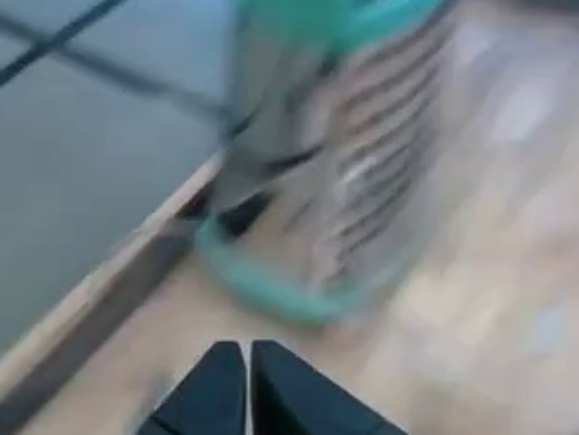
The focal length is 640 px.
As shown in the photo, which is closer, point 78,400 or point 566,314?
point 78,400

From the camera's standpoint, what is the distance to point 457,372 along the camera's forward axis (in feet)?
1.323

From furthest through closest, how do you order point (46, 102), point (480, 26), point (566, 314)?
point (46, 102) > point (480, 26) > point (566, 314)

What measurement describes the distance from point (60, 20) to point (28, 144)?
23.74 inches

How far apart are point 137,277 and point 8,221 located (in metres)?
1.076

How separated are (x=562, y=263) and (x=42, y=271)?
107.0 centimetres

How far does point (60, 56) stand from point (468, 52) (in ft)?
4.901

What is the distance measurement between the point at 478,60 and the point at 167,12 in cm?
158.6

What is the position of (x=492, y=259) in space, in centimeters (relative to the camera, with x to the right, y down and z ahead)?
(13.7, 3.0, 46.7)

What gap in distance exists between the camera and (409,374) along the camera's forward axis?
40.0 centimetres

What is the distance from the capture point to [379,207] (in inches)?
15.45

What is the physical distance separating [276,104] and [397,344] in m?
0.179

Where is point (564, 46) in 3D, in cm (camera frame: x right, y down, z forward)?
(25.1, -15.7, 65.1)

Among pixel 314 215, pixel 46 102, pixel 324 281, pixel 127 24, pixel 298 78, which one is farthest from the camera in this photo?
pixel 127 24

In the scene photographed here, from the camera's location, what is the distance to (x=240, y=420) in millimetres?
73

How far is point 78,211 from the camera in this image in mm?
1402

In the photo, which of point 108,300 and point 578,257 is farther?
point 578,257

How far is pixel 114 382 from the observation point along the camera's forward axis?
378 mm

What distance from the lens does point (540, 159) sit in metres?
0.540

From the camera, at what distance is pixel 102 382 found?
37.7 centimetres

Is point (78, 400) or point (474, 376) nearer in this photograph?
point (78, 400)

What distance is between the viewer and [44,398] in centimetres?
36.4

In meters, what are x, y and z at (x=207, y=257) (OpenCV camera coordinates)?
(-0.057, 0.027, 0.438)
